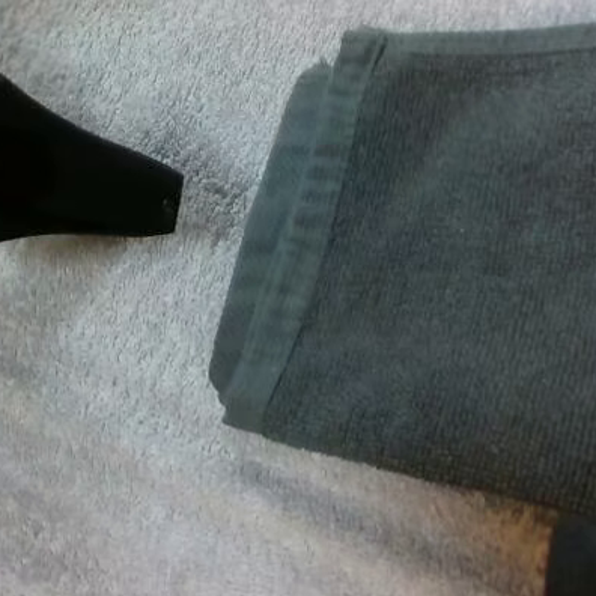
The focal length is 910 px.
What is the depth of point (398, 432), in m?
0.30
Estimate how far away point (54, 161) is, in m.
0.30
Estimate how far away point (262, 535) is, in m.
0.34
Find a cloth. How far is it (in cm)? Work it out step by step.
Location: (440, 297)
Endpoints: (432, 33), (432, 479)
Size in the image = 479 − 33 = 446 px
Real size ≈ 16.0 cm
Depth = focal length × real size / size in the image = 910 × 16.0 / 446 = 32.6 cm
